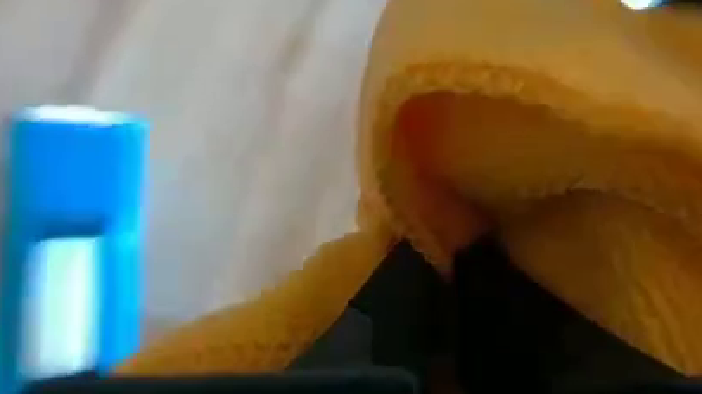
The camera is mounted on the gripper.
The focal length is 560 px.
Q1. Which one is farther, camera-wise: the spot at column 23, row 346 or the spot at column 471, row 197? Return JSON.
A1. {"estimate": "spot at column 23, row 346"}

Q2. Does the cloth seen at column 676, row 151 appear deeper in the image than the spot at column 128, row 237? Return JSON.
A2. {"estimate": false}

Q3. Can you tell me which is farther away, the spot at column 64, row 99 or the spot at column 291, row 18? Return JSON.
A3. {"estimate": "spot at column 291, row 18"}

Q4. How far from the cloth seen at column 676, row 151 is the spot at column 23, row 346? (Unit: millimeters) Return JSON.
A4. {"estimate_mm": 215}

